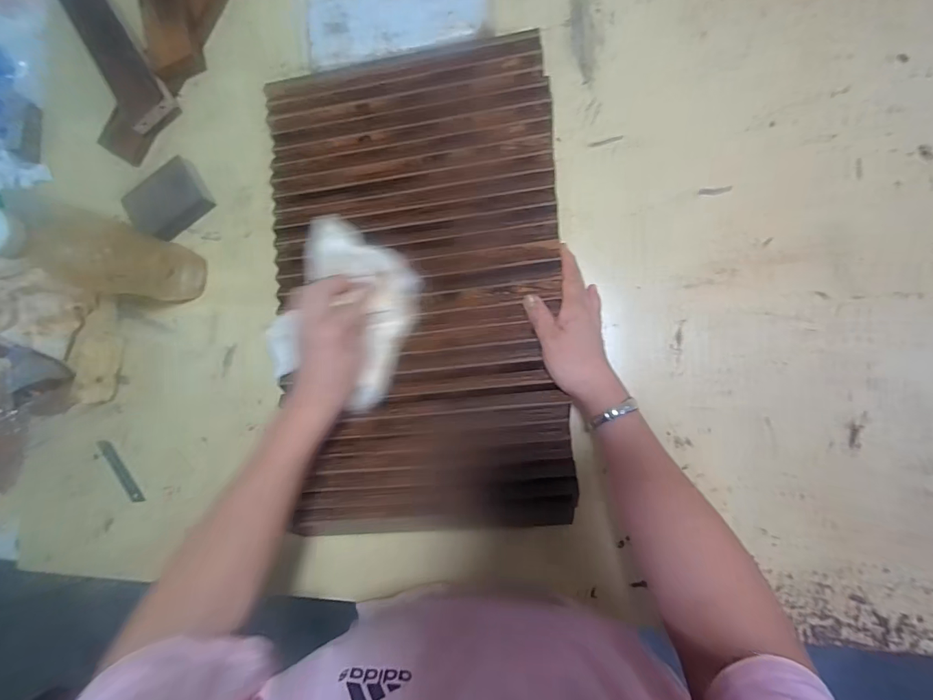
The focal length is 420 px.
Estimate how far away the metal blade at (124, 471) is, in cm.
54.7
